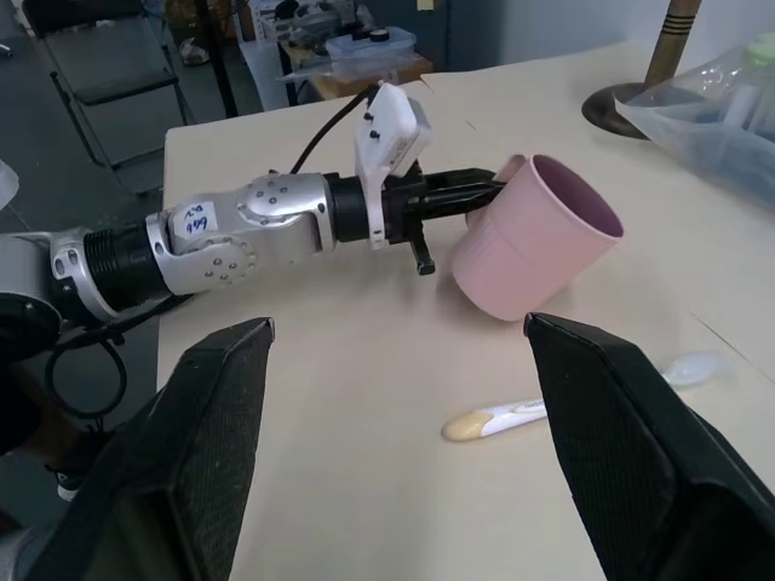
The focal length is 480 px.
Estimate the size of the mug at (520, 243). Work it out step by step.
Physical size: about 11.2 cm
Endpoints: (468, 295), (584, 180)
Size in pixels = sqrt((584 - 468)^2 + (295 - 180)^2) = 163 px
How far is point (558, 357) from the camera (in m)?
0.088
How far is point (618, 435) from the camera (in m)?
0.067
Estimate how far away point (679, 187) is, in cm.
49.3
